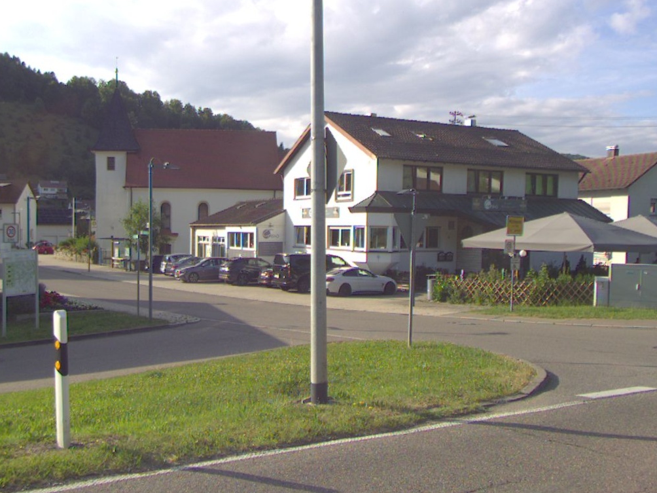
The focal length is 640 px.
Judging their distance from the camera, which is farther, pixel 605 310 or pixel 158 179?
pixel 158 179

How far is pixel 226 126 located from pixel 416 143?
36.4m

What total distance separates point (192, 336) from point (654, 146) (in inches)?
1892

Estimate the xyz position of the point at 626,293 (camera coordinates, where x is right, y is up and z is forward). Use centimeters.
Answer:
(1037, -163, 2506)

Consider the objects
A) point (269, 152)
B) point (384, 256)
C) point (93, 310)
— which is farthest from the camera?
point (269, 152)

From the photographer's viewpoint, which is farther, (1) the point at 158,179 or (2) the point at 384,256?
(1) the point at 158,179

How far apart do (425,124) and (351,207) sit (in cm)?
1065

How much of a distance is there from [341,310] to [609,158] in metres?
40.5

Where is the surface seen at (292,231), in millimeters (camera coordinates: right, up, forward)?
(-2483, 963, 43671)

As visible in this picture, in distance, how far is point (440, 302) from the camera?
87.2ft

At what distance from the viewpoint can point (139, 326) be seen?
17966 mm

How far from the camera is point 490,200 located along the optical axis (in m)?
38.9

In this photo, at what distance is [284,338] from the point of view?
49.2 feet

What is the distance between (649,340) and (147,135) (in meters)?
61.2

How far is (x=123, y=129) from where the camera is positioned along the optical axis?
6712 cm

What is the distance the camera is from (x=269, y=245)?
1736 inches

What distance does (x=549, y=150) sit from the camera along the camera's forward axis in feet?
150

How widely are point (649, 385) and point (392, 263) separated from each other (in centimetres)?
2849

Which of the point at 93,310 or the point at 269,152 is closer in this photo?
the point at 93,310

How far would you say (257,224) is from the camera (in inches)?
1714

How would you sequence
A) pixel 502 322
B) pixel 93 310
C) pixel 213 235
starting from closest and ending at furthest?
pixel 502 322, pixel 93 310, pixel 213 235

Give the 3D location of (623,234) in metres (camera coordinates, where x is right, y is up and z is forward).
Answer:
(11.58, 0.45, 28.37)

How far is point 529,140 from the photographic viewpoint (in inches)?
1848
